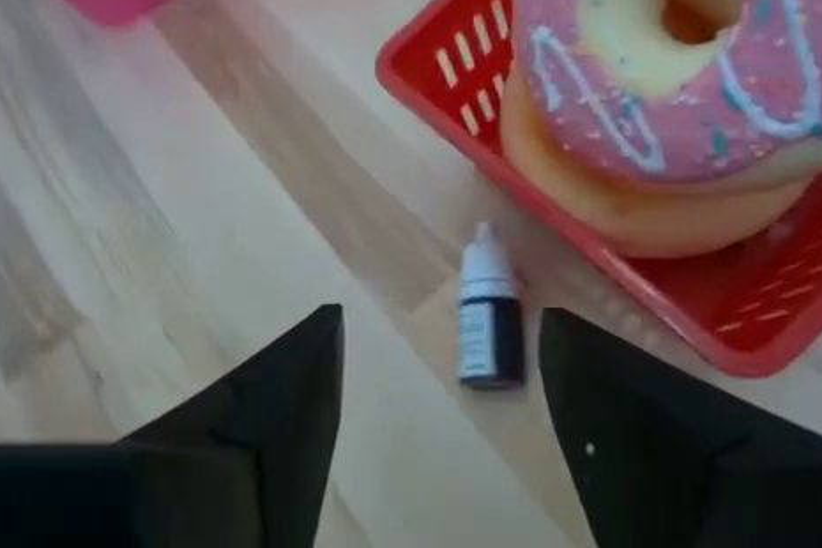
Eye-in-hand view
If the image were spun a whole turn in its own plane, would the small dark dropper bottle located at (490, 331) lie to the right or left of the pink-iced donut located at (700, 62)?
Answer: Left.
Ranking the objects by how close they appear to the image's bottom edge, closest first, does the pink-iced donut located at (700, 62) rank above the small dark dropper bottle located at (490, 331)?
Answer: No.
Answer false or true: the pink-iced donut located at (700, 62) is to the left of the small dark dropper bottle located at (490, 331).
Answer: False.
